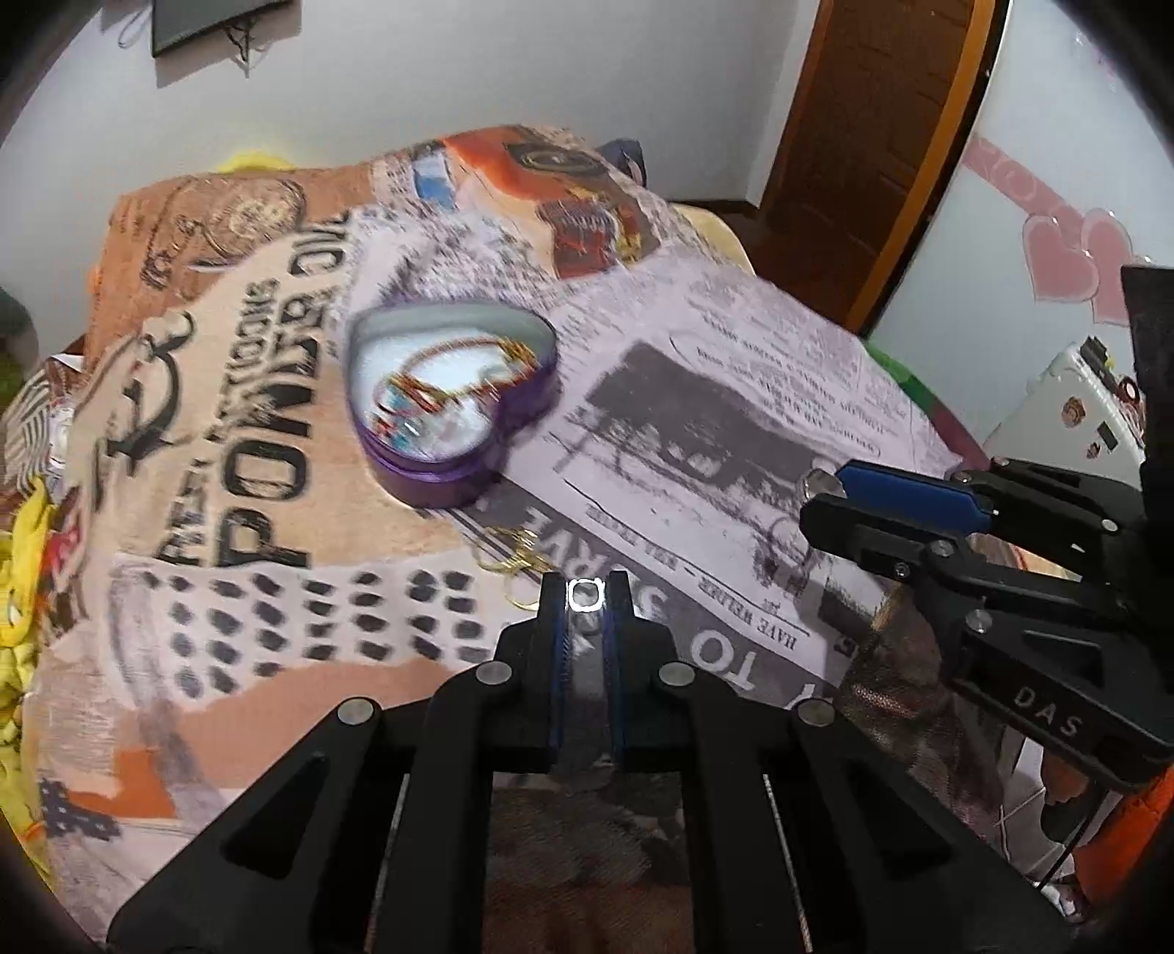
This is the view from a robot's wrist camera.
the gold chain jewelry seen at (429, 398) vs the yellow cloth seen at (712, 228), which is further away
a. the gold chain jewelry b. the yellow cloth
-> b. the yellow cloth
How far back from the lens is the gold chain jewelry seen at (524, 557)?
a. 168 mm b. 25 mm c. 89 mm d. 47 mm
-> a. 168 mm
